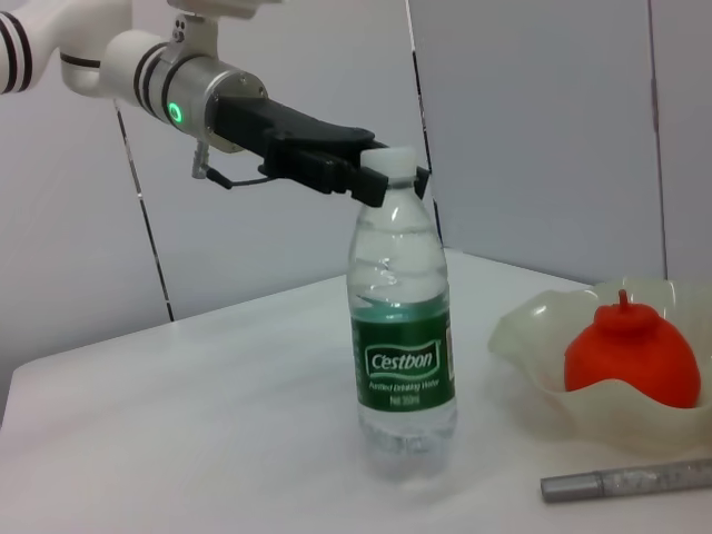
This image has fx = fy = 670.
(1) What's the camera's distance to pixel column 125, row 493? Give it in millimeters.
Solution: 478 mm
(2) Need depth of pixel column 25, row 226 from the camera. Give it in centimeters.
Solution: 80.4 cm
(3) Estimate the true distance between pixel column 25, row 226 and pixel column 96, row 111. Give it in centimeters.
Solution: 16.0 cm
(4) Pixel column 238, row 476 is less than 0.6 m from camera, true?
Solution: Yes
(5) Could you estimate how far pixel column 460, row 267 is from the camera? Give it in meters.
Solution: 0.902 m
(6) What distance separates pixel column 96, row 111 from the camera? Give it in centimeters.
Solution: 80.8 cm
